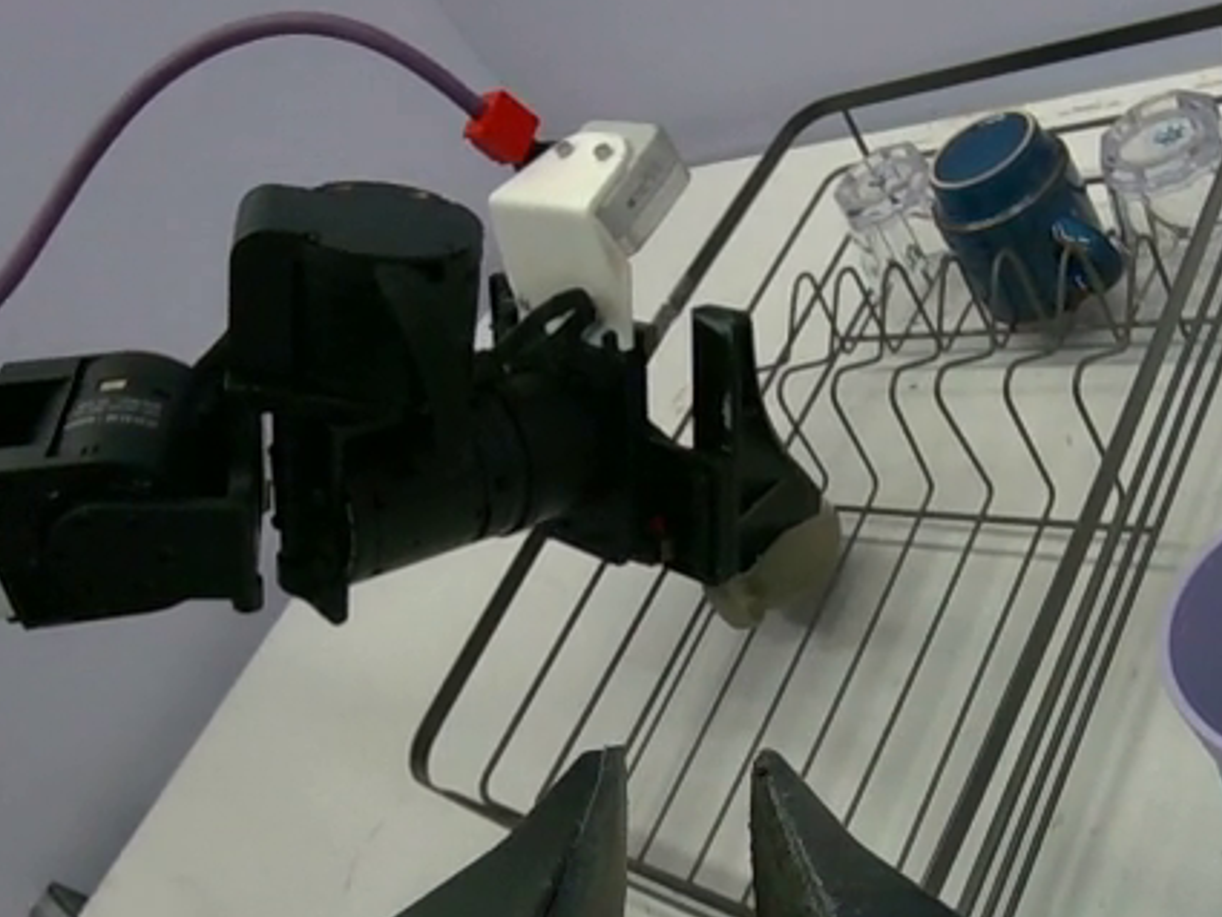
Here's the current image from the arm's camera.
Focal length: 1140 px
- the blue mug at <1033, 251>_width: 0.061 meters
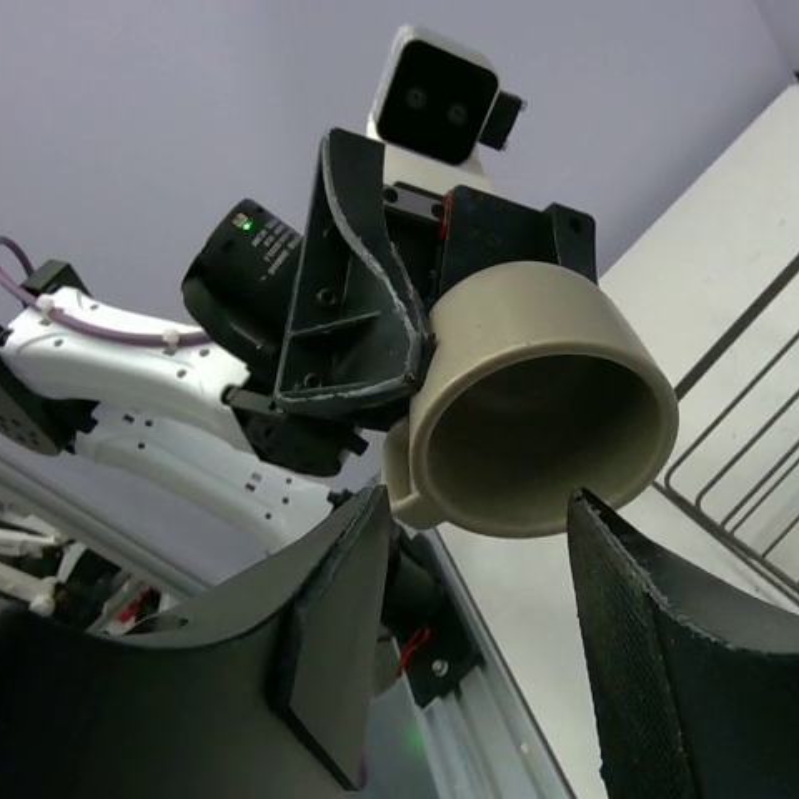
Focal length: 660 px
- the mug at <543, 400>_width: 0.064 meters
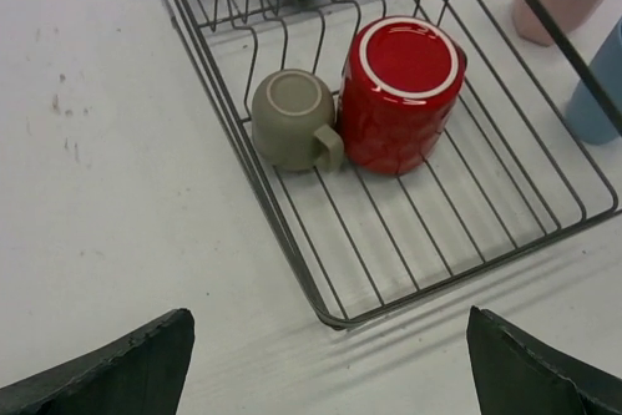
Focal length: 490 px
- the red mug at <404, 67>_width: 0.079 meters
